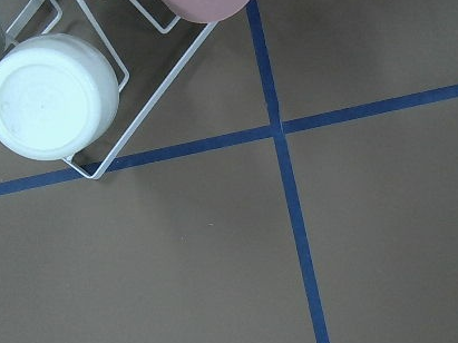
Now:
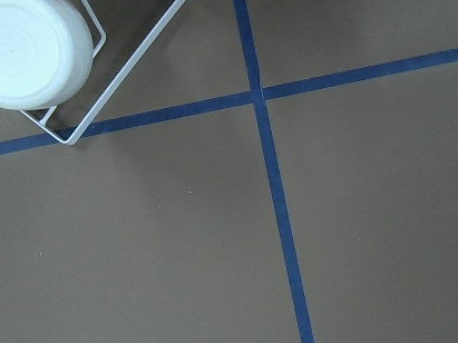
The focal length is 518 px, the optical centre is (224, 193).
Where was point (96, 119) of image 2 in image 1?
[120, 154]
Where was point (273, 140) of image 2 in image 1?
[293, 173]
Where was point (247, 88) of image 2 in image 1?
[267, 122]
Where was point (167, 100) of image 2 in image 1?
[189, 135]
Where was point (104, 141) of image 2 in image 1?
[128, 175]
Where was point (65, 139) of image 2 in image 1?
[90, 174]
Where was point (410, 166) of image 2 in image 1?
[429, 198]
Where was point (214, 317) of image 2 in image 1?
out of view
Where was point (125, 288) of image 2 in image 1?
[149, 319]
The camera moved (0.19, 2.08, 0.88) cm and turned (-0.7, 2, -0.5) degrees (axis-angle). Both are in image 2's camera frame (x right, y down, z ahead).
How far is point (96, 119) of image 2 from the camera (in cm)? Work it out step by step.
Match in image 1: (120, 154)
Lens distortion: small
Corrected for the turn = (120, 154) rotated by (0.7, -2, 0.5) degrees = (101, 146)
Disparity in y = 146 − 119 = 27 px
Pixels from centre = 146 − 193 = -47 px
Depth = (focal length × move down − pixels from centre × move ahead) / disparity = (518 × 2.08 − (-47) × 0.88) / 27 = (1077.44 − (-41.36)) / 27 = 1118.8 / 27 = 41.4 cm
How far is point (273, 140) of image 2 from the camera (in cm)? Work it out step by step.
Match in image 1: (293, 173)
Lens distortion: small
Corrected for the turn = (293, 173) rotated by (0.7, -2, 0.5) degrees = (275, 167)
Disparity in y = 167 − 140 = 27 px
Pixels from centre = 167 − 193 = -26 px
Depth = (focal length × move down − pixels from centre × move ahead) / disparity = (518 × 2.08 − (-26) × 0.88) / 27 = (1077.44 − (-22.88)) / 27 = 1100.32 / 27 = 40.8 cm
